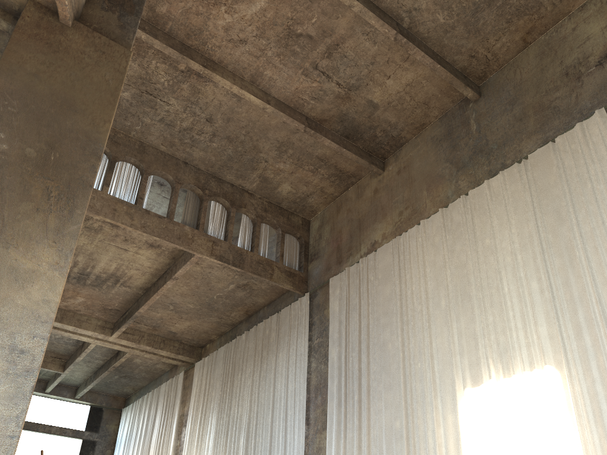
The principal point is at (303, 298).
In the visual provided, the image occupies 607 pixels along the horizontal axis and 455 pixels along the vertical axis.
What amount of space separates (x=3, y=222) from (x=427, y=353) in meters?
8.31

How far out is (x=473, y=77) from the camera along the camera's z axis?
39.4 ft

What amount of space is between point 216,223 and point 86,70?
961 cm

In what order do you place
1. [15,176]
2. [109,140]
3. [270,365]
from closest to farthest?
[15,176] → [109,140] → [270,365]

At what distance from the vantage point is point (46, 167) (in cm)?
479

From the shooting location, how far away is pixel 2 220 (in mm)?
4379

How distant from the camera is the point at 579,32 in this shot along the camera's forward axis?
10.2 metres

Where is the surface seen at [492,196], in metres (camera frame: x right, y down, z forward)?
(3.83, -2.06, 10.58)

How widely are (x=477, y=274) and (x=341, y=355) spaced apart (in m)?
4.30

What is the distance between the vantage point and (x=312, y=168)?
48.7 ft

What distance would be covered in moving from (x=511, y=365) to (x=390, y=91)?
7.15m

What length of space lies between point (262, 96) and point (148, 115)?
124 inches

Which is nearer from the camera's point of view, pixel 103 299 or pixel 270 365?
pixel 270 365

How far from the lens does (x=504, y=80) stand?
37.9ft

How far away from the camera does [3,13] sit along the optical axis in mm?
5488

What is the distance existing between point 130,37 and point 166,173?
8.19 metres

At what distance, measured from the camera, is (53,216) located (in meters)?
4.65

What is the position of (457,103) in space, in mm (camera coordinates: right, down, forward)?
(3734, -4710, 12644)

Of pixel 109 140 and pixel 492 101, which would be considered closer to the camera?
pixel 492 101

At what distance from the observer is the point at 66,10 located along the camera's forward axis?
538 centimetres

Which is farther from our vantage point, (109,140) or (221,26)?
(109,140)

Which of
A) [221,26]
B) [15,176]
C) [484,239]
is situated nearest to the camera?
[15,176]

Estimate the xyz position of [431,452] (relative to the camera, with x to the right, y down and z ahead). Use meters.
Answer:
(2.41, 2.91, 9.82)
